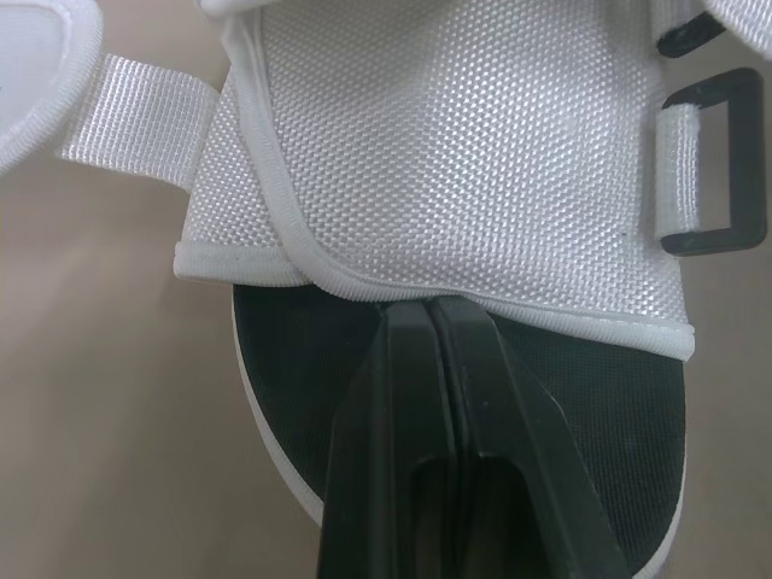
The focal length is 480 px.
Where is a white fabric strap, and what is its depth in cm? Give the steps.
Position in the image: (677, 121)
Edges: (677, 105), (677, 232)
Apparent size = 232 - 105 = 127 px
Real size: about 2.7 cm
Depth = focal length * real size / apparent size = 480 * 2.7 / 127 = 10.2 cm
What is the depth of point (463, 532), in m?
0.060
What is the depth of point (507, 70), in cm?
9.6
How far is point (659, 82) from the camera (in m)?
0.104
